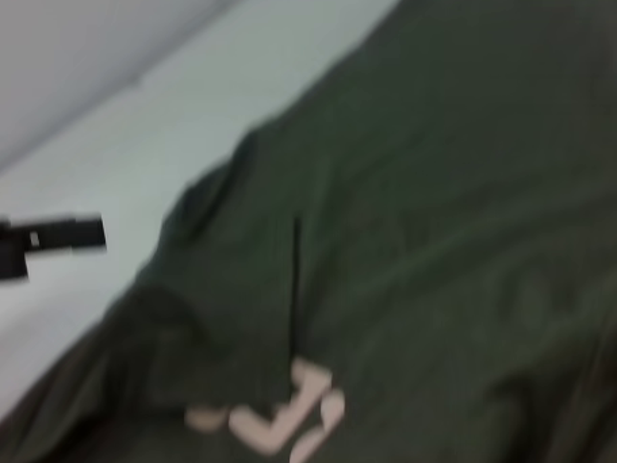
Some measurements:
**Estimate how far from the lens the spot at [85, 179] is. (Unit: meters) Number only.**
0.794

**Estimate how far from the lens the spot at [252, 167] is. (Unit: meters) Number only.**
0.660

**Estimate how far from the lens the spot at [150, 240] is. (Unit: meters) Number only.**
0.639

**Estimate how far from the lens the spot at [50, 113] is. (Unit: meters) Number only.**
0.967

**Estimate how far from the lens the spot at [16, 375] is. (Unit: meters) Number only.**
0.564

